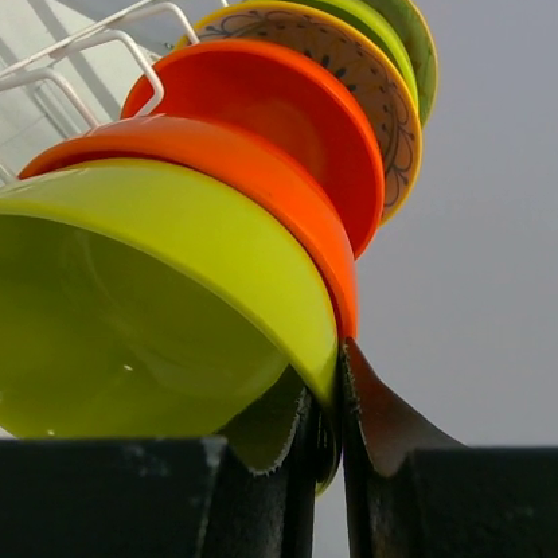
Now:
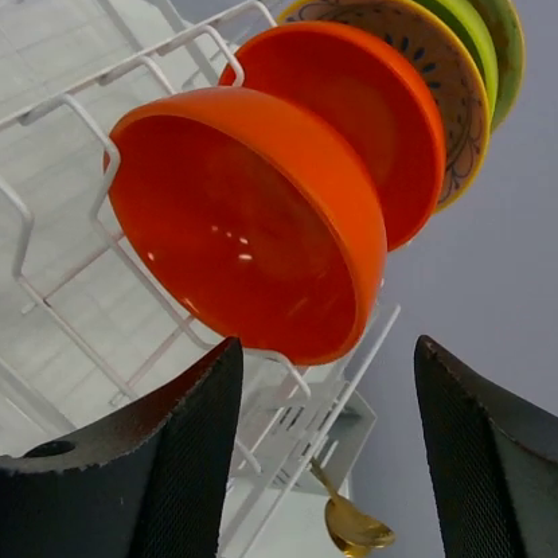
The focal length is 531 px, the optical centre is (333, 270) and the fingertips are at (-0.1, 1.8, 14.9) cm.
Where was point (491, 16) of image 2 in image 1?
[406, 37]
